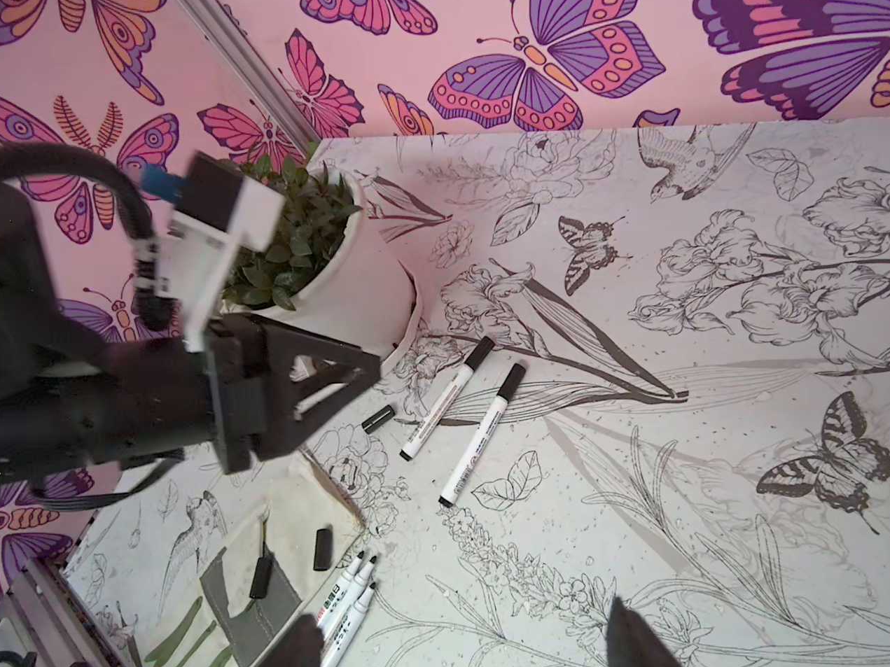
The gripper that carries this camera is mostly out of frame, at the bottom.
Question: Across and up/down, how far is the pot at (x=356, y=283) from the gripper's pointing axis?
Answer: Left: 9.3 centimeters / down: 4.2 centimeters.

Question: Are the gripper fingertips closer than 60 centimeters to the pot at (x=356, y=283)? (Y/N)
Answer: Y.

